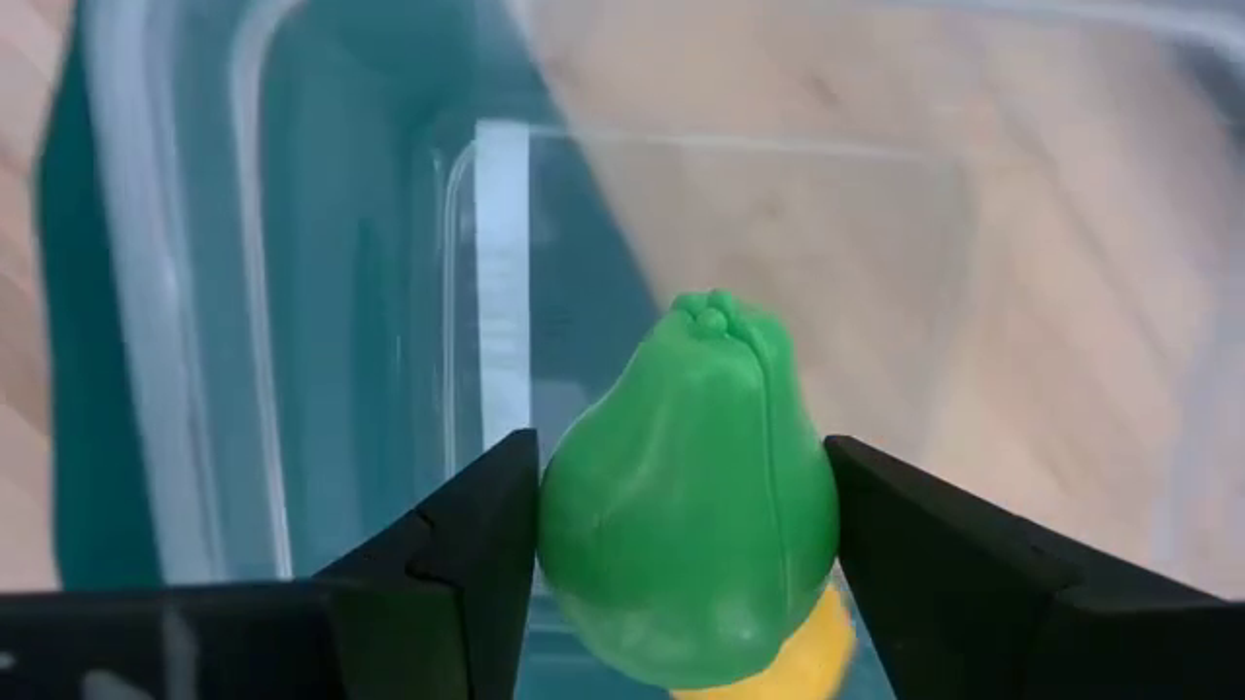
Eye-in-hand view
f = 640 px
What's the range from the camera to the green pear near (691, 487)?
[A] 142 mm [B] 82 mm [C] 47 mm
B
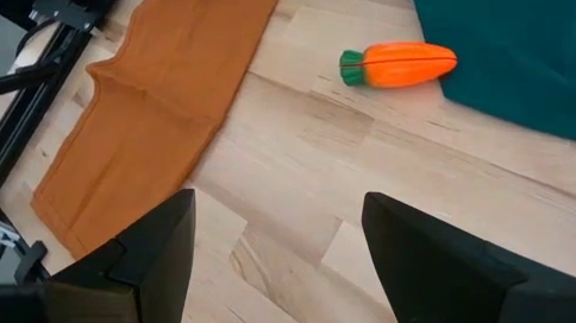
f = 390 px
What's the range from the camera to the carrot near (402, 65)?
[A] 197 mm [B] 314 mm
B
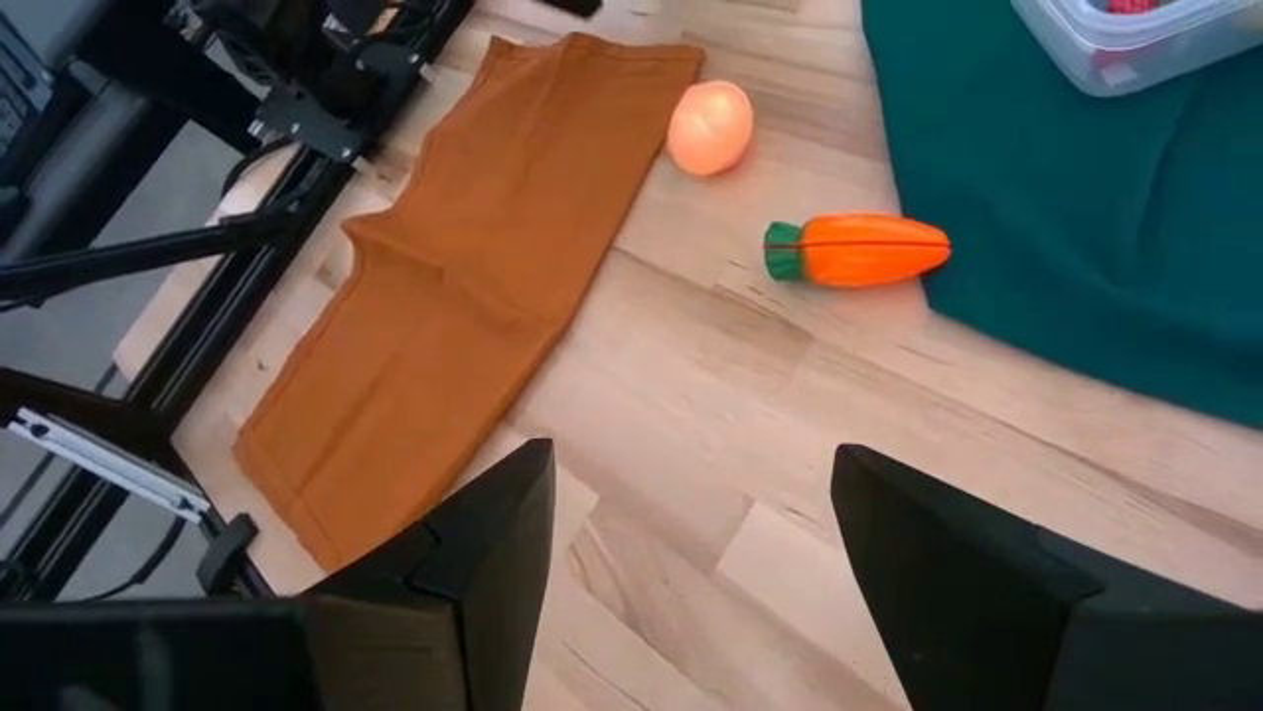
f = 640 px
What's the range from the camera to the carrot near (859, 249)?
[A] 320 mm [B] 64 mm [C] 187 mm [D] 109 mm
A
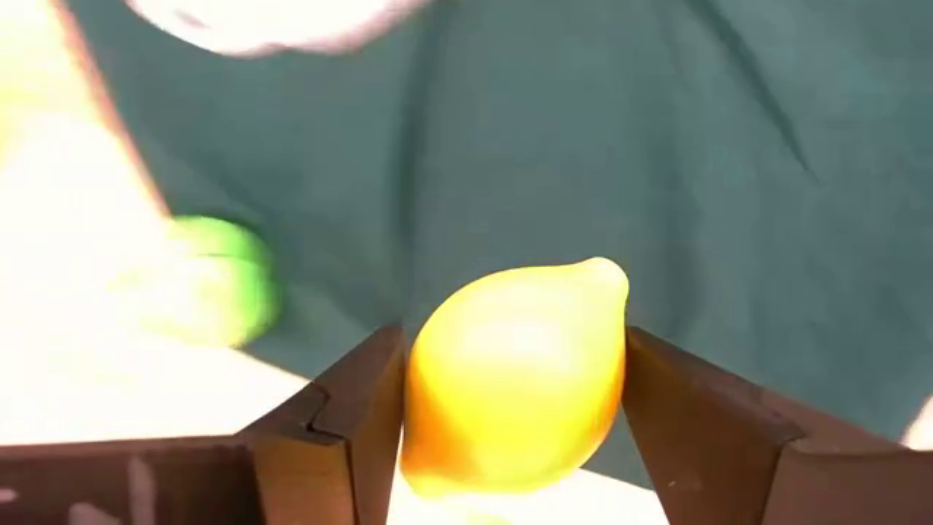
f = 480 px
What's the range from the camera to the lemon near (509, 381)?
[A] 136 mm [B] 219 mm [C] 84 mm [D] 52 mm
C
